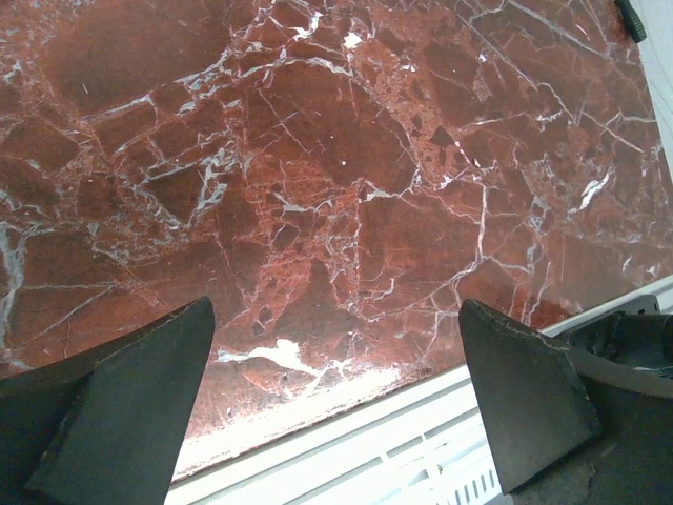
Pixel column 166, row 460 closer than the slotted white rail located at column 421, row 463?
Yes.
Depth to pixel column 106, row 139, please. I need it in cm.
Depth: 28.2 cm.
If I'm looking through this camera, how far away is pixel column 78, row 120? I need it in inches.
10.8 in or so.
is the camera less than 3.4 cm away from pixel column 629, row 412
No.
